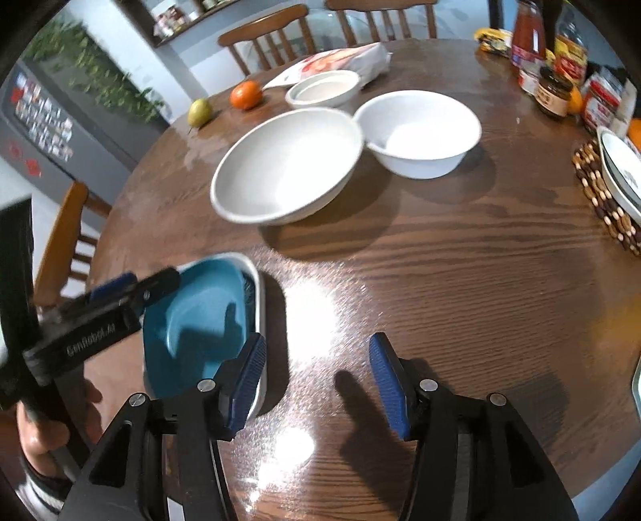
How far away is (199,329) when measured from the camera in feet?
0.691

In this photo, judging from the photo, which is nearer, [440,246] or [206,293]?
[440,246]

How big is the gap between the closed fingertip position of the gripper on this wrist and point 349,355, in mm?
53

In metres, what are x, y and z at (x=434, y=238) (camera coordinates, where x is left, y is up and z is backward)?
(-0.095, 0.029, -0.184)

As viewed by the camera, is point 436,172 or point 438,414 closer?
point 438,414

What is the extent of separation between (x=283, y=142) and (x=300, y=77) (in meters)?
0.211

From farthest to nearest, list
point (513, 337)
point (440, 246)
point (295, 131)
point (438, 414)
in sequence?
point (295, 131), point (440, 246), point (513, 337), point (438, 414)

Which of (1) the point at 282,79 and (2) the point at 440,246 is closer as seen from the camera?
(2) the point at 440,246

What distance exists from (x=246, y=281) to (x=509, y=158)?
29.4cm

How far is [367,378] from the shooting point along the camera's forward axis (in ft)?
0.530

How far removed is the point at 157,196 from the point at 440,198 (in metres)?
0.443

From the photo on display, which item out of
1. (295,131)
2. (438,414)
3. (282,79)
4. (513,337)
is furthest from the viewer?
(282,79)

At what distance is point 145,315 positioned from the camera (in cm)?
20.2

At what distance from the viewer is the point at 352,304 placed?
0.610 feet

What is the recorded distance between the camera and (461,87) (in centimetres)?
24.6

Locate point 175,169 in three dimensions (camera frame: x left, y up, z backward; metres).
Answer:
(0.273, 0.199, -0.383)

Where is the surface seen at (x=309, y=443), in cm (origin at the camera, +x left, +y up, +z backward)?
(0.7, -12.7, -15.3)

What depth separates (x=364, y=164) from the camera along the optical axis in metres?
0.235

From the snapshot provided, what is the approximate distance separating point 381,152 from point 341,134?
0.181 feet

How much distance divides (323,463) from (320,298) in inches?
5.20

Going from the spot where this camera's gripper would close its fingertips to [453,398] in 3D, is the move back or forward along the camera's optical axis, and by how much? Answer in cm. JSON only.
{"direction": "back", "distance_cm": 6.2}

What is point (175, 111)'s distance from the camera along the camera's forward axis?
3.425 ft

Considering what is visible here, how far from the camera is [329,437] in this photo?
152mm

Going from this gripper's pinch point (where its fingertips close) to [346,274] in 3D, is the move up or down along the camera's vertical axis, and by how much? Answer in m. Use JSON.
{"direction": "up", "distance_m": 0.036}

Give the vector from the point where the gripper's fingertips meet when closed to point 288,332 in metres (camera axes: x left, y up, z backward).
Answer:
(0.025, -0.010, -0.064)

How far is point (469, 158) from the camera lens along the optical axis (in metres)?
0.200

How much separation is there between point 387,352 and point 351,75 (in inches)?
11.31
